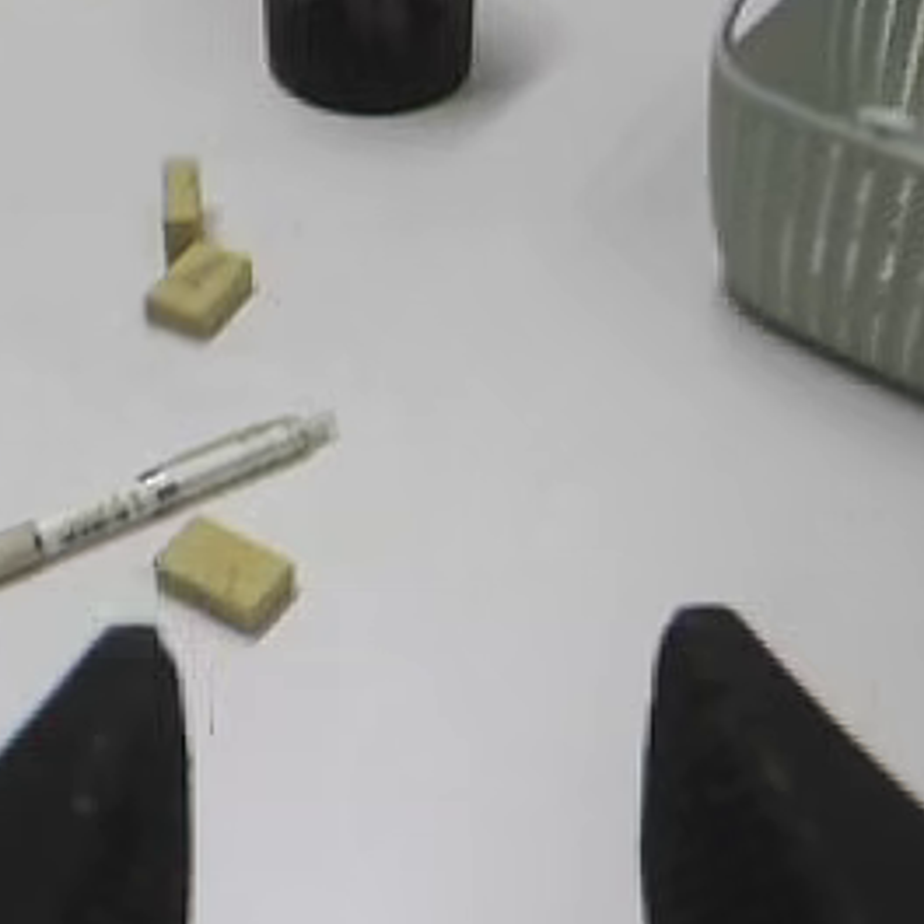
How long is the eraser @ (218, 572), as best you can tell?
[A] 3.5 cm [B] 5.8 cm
[A] 3.5 cm
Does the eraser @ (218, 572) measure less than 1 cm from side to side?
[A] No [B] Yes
[A] No
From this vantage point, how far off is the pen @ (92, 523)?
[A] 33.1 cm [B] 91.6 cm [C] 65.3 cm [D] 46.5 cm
[D] 46.5 cm
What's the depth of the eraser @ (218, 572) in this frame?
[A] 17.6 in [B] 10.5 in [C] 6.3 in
[A] 17.6 in
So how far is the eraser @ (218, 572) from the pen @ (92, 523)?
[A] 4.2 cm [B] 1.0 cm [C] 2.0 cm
[A] 4.2 cm
